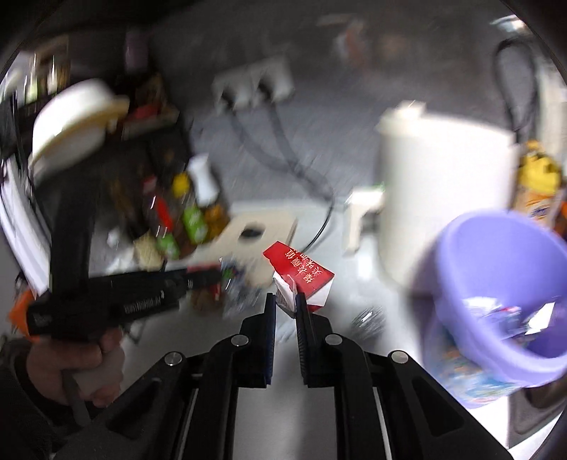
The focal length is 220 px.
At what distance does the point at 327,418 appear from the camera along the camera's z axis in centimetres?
18.1

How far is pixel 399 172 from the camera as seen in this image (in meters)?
0.221

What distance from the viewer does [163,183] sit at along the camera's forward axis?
1.532ft

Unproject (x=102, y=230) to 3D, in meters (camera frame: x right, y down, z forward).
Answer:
(-0.462, -0.029, 0.412)

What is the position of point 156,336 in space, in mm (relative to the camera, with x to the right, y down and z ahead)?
(-228, 169, 315)

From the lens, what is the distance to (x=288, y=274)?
162 millimetres

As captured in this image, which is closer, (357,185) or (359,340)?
(359,340)

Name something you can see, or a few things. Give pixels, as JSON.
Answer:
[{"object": "bucket", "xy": [496, 283]}]

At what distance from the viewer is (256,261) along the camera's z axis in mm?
401

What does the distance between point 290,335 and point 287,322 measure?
0.024m

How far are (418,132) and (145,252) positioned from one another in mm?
554

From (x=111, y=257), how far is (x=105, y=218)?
10.4cm

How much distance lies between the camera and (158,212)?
0.430 m

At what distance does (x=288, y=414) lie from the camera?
19.4 cm

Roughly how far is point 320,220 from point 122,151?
21.94 inches

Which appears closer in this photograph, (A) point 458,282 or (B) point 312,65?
(A) point 458,282

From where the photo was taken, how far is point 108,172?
0.402 m

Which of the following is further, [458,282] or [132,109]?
[132,109]
